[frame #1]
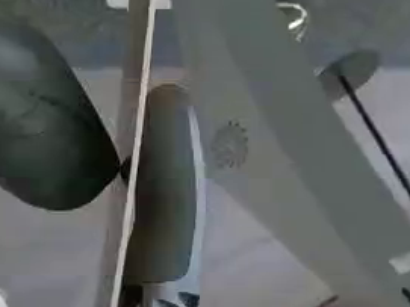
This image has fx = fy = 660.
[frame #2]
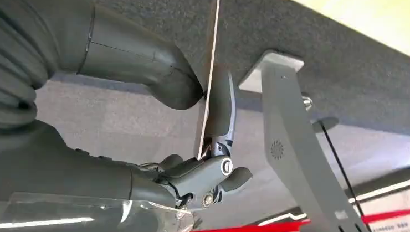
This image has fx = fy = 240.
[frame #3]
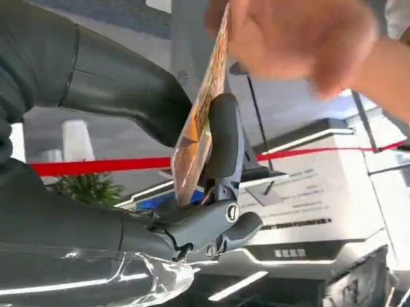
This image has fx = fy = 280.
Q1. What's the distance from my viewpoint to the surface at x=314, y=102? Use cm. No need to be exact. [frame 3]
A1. Around 410 cm.

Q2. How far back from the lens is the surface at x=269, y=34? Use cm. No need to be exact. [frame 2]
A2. It's about 125 cm away.

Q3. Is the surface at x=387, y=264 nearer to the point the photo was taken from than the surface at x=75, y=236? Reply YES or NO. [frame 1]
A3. YES

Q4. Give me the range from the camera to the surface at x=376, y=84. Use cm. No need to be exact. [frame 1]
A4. That's 274 cm.

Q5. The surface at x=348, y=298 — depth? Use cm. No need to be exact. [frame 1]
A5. Estimated at 110 cm.

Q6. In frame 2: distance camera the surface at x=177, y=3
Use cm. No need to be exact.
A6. The surface at x=177, y=3 sits about 104 cm away.

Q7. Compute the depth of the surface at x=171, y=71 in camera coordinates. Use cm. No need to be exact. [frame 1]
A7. The camera is 199 cm from the surface at x=171, y=71.

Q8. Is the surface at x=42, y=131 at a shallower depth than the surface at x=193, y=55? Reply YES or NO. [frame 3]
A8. NO

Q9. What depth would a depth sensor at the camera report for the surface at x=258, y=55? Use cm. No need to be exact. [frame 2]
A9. 137 cm, roughly.

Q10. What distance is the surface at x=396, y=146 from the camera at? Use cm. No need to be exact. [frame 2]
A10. 329 cm, roughly.

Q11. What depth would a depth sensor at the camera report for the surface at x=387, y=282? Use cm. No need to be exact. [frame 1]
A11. Close to 107 cm.

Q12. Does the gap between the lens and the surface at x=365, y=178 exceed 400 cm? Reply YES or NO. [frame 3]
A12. YES

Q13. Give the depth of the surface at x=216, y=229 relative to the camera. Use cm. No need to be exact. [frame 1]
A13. About 343 cm from the camera.

